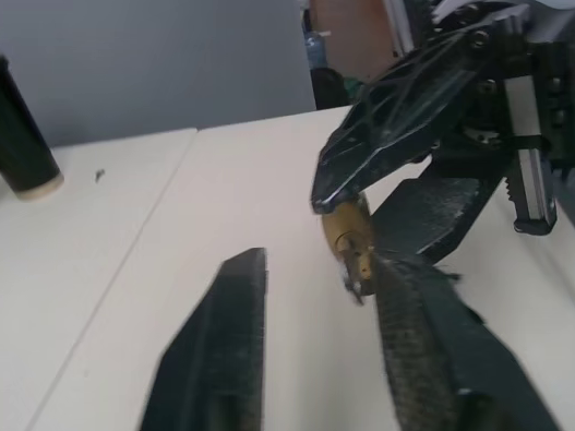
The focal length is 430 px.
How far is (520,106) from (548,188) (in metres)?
0.030

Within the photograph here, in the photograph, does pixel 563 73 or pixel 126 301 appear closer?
pixel 563 73

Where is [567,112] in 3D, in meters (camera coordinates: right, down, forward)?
(0.083, -0.030, 0.127)

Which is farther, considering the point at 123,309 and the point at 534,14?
the point at 123,309

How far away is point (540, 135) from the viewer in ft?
0.415

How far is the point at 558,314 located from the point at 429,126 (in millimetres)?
218

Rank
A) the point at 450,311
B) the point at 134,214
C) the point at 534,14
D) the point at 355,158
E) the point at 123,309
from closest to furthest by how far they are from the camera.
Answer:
1. the point at 450,311
2. the point at 355,158
3. the point at 534,14
4. the point at 123,309
5. the point at 134,214

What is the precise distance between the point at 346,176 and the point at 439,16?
0.247 ft

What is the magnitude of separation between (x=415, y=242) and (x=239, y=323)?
0.061 m

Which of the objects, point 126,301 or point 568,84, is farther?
point 126,301

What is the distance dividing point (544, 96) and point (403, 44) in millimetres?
46

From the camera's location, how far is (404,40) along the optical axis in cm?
14.0

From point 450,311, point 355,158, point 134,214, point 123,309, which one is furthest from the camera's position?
point 134,214

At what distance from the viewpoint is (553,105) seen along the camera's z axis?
0.395ft

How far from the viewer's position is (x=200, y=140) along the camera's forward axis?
581 mm

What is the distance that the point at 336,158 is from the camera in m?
0.105

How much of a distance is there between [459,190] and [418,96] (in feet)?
0.105

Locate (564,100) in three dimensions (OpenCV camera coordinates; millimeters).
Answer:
(81, -34, 127)

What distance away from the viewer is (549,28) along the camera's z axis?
0.390 ft

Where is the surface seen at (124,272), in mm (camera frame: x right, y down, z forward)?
(-145, 51, 382)

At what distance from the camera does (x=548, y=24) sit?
121 millimetres

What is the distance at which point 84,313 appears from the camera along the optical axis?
1.145 feet

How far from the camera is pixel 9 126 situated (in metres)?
0.498
